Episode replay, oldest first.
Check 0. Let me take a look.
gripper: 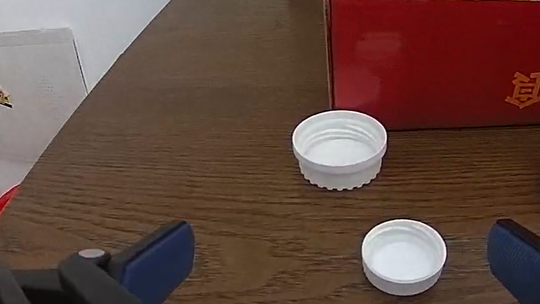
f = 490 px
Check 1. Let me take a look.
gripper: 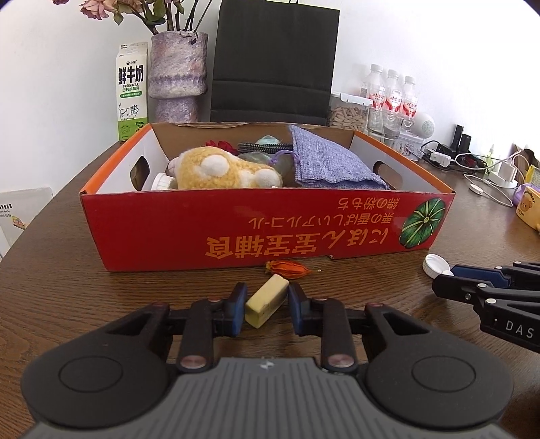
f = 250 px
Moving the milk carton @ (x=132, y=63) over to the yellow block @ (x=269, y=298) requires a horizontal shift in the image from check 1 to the right.
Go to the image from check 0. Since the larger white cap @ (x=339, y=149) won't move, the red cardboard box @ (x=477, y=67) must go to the left in the image to meet it.
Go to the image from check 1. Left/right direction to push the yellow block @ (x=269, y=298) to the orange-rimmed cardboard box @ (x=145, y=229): left.
